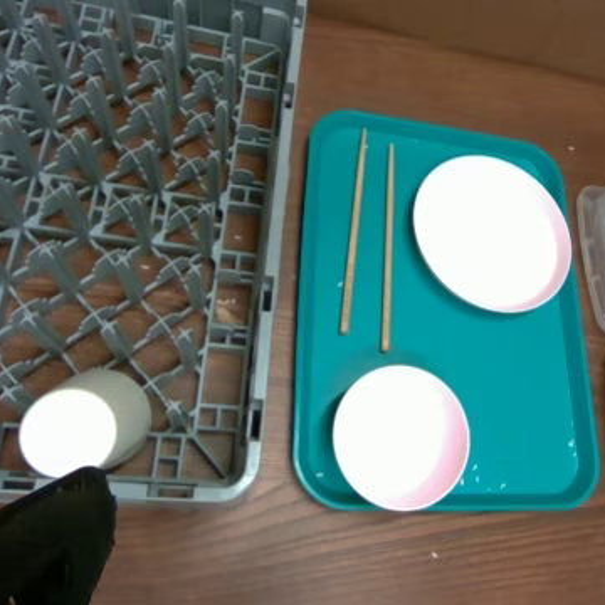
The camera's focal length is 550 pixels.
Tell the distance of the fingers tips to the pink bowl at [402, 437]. approx. 15.6in
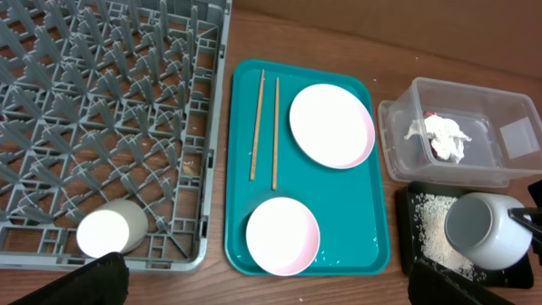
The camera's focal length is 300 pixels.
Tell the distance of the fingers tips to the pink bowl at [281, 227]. approx. 15.5in
